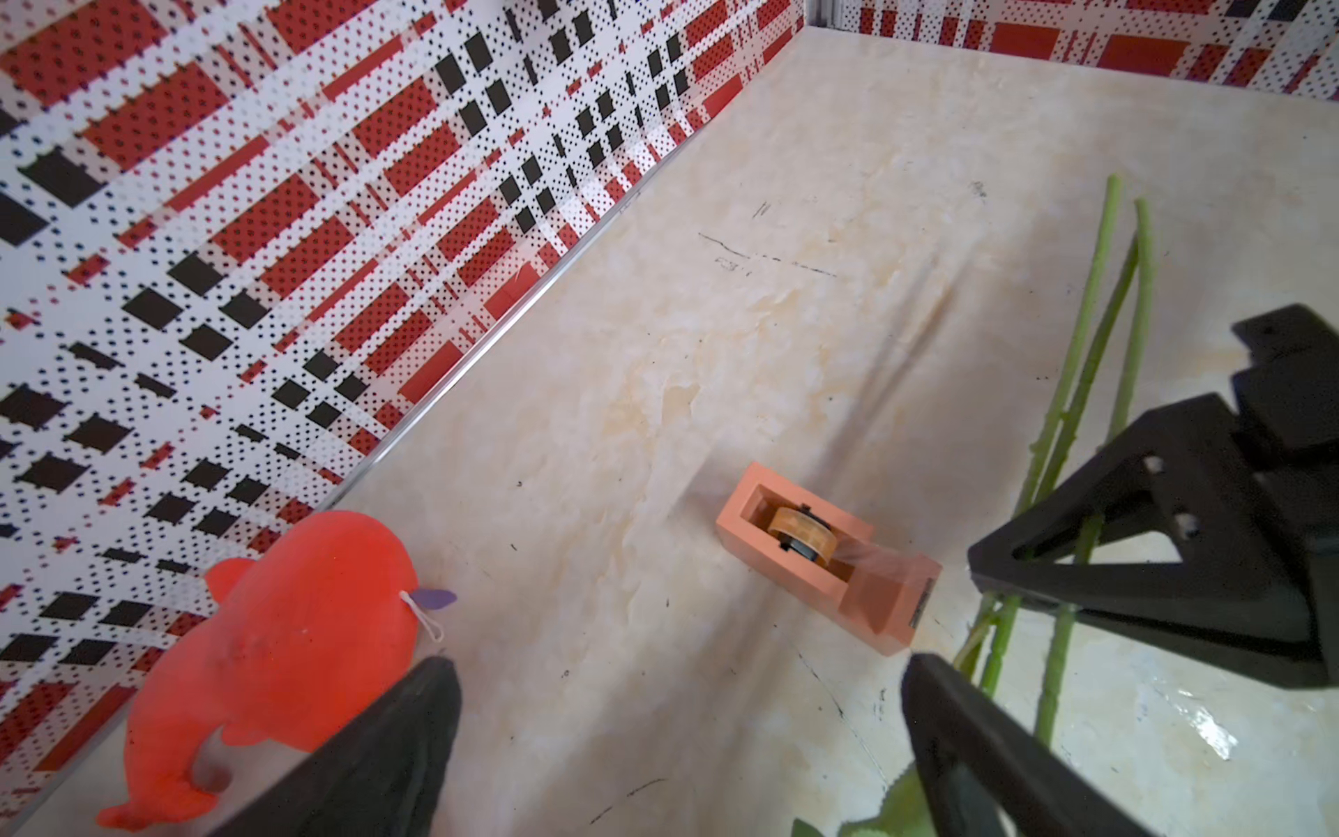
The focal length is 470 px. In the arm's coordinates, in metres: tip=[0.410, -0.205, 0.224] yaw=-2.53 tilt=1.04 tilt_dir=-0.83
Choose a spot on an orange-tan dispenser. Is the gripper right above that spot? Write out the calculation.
Orange-tan dispenser: at (826, 557)
Going straight down, the gripper lands at: (758, 711)
Gap right in the picture ≈ 0.046 m
Gap up in the picture ≈ 0.064 m
Picture right, in the arm's axes = (cos(yaw), sin(yaw)) = (cos(-2.53), sin(-2.53)) = (-0.819, -0.574)
Picture up, in the arm's axes = (-sin(yaw), cos(yaw)) = (0.574, -0.819)
Move = gap right × picture right + gap up × picture up = 0.046 × (-0.819, -0.574) + 0.064 × (0.574, -0.819) = (-0.001, -0.079) m
New position = tip + move = (0.410, -0.205) + (-0.001, -0.079) = (0.409, -0.284) m
Distance to move = √((-0.001)² + (-0.079)²) = 0.079 m
Lined up (within 0.02 m)? 0.079 ≥ 0.02, so no
